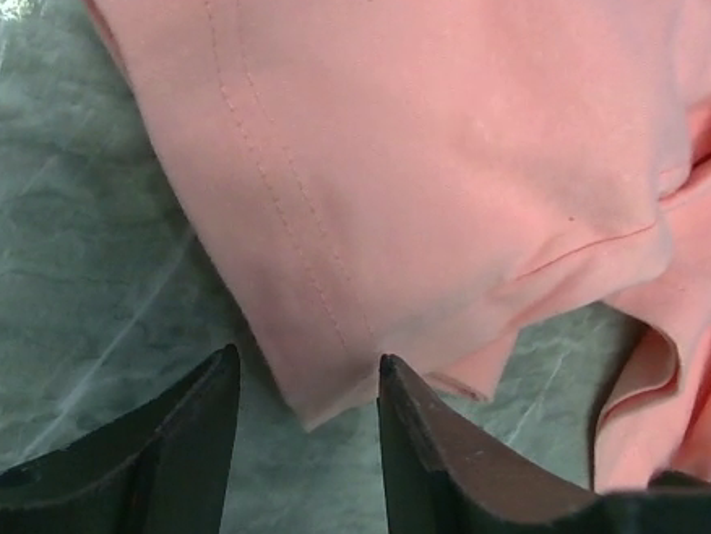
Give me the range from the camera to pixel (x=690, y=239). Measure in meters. 0.215 m
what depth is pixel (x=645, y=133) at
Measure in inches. 6.4 in
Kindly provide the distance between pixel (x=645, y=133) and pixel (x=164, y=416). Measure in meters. 0.134 m
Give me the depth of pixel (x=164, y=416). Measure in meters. 0.098 m
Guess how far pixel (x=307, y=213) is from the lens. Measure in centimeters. 14.2 cm
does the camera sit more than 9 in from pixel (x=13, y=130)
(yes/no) no
